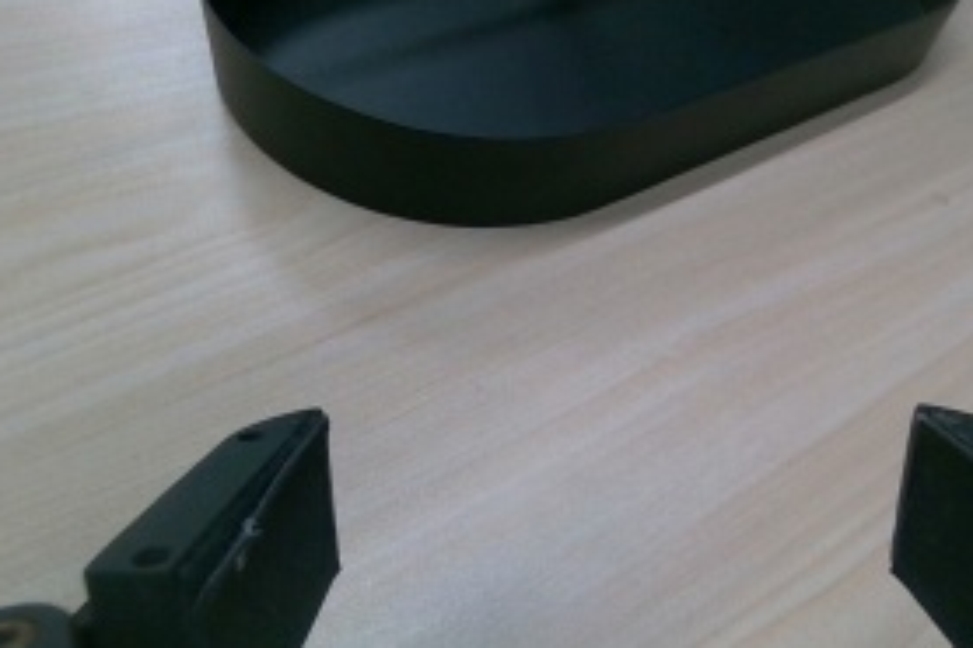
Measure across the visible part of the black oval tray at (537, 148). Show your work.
Actual size: about 20.1 cm
Edge pixels: (225, 105), (845, 105)
Apparent size = 845 - 225 = 620 px
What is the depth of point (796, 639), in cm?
15.6
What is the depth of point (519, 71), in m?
0.247
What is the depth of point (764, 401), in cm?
18.9
